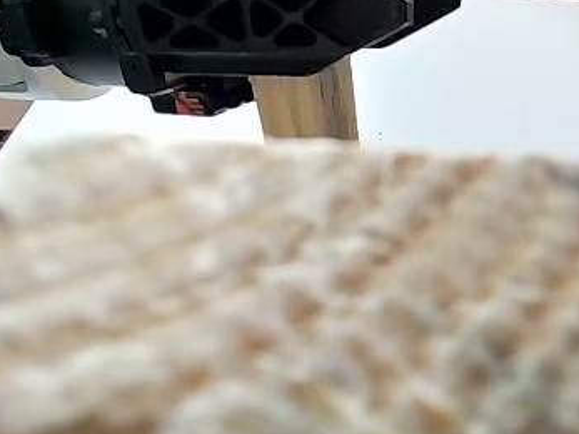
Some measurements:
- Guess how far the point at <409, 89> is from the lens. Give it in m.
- 0.553m
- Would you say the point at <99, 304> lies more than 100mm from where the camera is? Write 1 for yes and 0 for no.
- 0
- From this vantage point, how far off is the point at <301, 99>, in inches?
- 7.0in
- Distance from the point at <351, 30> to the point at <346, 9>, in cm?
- 0.6cm
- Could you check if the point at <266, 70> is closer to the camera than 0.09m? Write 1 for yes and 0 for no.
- 0
